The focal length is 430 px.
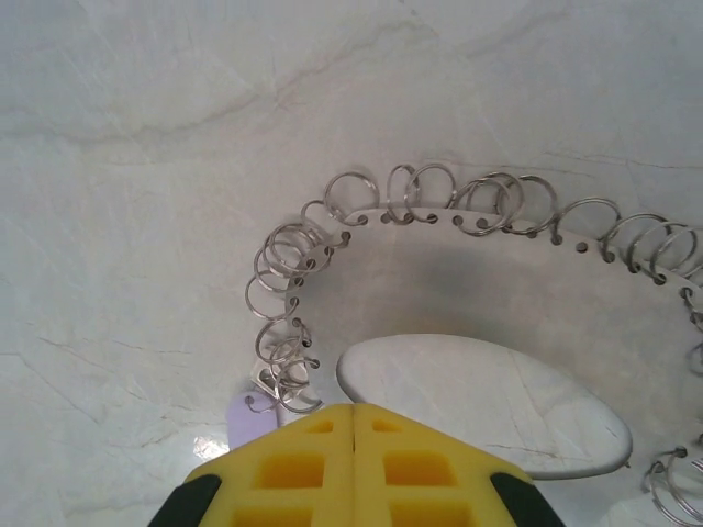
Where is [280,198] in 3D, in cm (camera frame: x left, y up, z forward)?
(3.0, 3.0, 19.6)

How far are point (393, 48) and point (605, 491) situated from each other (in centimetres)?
19.8

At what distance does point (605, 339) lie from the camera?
0.540ft

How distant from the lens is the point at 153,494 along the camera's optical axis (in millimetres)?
206

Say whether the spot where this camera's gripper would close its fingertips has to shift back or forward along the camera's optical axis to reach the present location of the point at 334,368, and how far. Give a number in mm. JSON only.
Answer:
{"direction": "forward", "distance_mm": 95}

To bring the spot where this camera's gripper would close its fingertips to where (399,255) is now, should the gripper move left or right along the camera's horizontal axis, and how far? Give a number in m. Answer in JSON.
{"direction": "right", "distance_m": 0.021}

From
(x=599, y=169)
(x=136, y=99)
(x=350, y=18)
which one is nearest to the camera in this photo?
(x=599, y=169)

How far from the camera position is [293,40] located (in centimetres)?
19.6

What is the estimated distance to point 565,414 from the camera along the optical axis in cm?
16.7

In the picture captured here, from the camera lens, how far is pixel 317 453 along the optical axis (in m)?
0.07

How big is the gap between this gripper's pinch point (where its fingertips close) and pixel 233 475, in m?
0.03

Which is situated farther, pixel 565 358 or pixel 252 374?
pixel 252 374

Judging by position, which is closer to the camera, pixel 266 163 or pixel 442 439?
pixel 442 439

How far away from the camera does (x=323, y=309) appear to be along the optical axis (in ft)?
0.62

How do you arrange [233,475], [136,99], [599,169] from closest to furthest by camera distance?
[233,475]
[599,169]
[136,99]

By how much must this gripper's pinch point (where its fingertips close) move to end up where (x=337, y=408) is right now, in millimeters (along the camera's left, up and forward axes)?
(3, 6, -6)

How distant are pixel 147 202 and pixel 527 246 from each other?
0.577 ft

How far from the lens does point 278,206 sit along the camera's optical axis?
19.6 cm

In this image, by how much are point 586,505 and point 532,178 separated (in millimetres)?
129

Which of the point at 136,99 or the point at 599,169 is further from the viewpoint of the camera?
the point at 136,99

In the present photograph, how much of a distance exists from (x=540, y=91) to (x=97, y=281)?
22.3cm

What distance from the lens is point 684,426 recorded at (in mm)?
158

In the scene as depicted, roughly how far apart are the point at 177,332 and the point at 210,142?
0.09m

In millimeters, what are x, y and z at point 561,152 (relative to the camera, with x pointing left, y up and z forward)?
(-85, 45, 170)

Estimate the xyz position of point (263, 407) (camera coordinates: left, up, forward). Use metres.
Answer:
(0.038, -0.065, 0.195)

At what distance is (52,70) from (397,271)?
0.690 feet

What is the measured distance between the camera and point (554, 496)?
0.549 feet
